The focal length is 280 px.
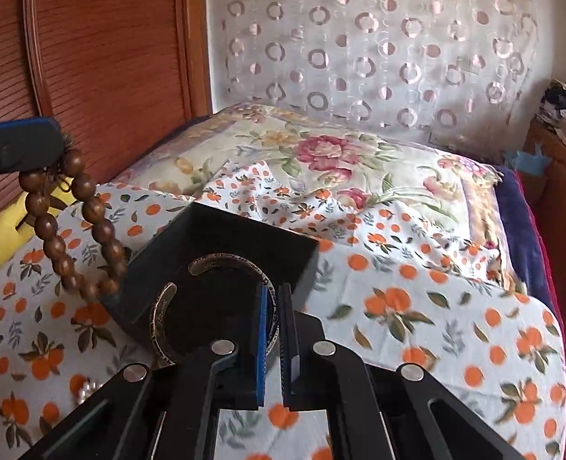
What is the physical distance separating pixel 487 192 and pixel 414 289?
966 millimetres

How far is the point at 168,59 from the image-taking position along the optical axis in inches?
38.75

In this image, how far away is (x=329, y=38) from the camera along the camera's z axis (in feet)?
5.160

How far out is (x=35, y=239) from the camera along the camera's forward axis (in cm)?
29.1

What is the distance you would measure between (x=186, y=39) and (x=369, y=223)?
1.136 meters

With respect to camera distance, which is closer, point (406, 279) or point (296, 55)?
point (406, 279)

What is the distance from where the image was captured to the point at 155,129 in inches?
42.04

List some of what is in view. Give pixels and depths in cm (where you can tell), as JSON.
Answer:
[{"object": "black open box", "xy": [274, 244], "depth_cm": 23.1}, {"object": "silver open cuff bangle", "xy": [160, 311]}, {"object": "orange-print cloth", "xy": [434, 317], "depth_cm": 22.3}]

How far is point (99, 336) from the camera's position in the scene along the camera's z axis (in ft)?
0.664

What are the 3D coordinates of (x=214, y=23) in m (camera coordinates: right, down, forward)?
(-0.520, -1.611, 1.716)

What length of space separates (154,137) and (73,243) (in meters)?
0.935

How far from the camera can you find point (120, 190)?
1.243ft

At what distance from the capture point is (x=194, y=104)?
1245 millimetres

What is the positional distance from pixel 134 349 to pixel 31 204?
0.159 meters

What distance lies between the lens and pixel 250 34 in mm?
1718

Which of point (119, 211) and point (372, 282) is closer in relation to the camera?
point (372, 282)

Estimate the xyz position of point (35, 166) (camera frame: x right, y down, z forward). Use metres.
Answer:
(-0.100, -0.025, 0.079)

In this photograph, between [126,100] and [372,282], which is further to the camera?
[126,100]
